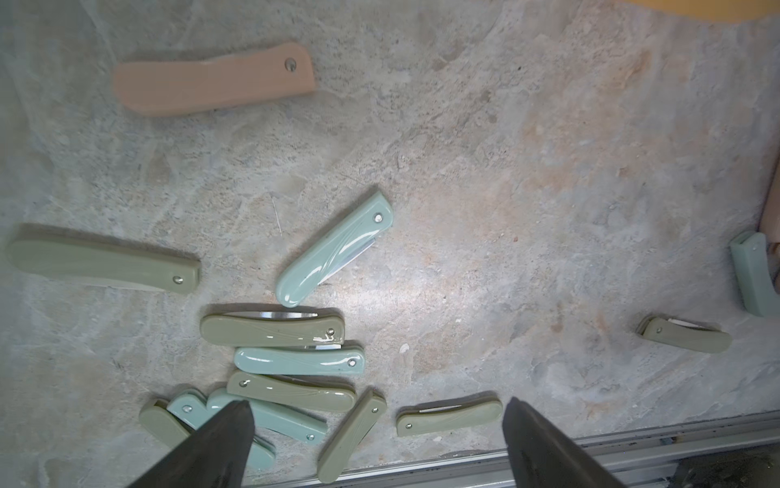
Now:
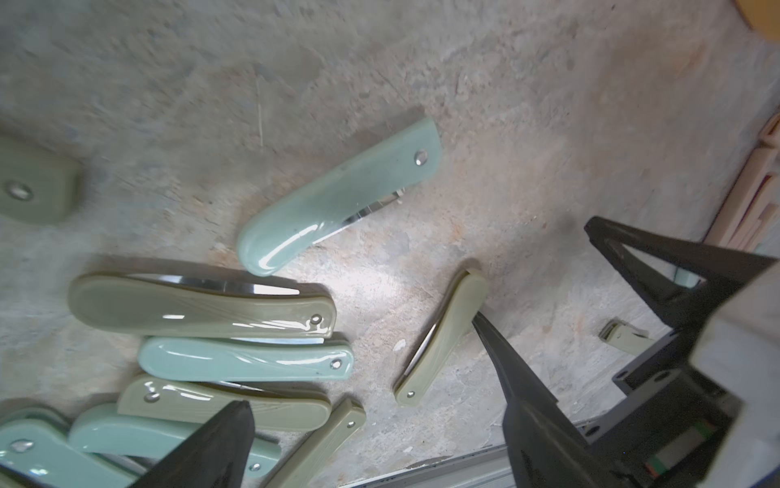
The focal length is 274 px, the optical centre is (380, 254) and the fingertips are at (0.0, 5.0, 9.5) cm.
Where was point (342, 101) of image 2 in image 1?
[321, 196]
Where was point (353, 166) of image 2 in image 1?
[333, 233]
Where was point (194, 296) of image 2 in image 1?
[257, 322]
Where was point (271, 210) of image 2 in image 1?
[291, 267]
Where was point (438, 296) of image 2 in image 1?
[427, 308]
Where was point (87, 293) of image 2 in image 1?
[207, 325]
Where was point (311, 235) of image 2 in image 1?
[316, 277]
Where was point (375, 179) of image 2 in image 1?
[349, 237]
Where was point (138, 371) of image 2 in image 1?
[235, 368]
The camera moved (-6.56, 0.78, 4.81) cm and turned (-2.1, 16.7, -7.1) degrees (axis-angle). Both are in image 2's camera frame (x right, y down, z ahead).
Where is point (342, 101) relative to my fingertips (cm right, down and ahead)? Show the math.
Same point in image 1: (321, 196)
Lens distortion: small
Without the rotation = (321, 196) rotated by (2.1, -16.7, 7.1) degrees = (238, 165)
Parallax in x = 238 - 342 = -104 px
Pixels from centre = 238 - 380 = -142 px
Depth = (focal length × move right - pixels from centre × move ahead) / parallax = (274 × (-6.56) - (-142) × 4.81) / (-104) = (-1797.44 - (-683.02)) / (-104) = -1114.42 / (-104) = 10.7 cm
Right of the camera ≈ -1.5 cm
Down from the camera ≈ -5.6 cm
Offset = (right, down, depth) - fingertips = (-1.5, -5.6, 10.7) - (0.0, 5.0, 9.5) = (-1.5, -10.6, 1.2) cm
Is that point where the fingertips would close? no
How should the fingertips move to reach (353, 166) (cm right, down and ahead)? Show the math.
Same point in image 1: (333, 233)
Lens distortion: small
Without the rotation = (333, 233) rotated by (2.1, -16.7, 7.1) degrees = (248, 209)
Parallax in x = 248 - 353 = -105 px
Pixels from centre = 248 - 380 = -132 px
Depth = (focal length × move right - pixels from centre × move ahead) / parallax = (274 × (-6.56) - (-132) × 4.81) / (-105) = (-1797.44 - (-634.92)) / (-105) = -1162.52 / (-105) = 11.1 cm
Right of the camera ≈ -1.1 cm
Down from the camera ≈ -3.3 cm
Offset = (right, down, depth) - fingertips = (-1.1, -3.3, 11.1) - (0.0, 5.0, 9.5) = (-1.1, -8.3, 1.6) cm
Is that point where the fingertips would close? no
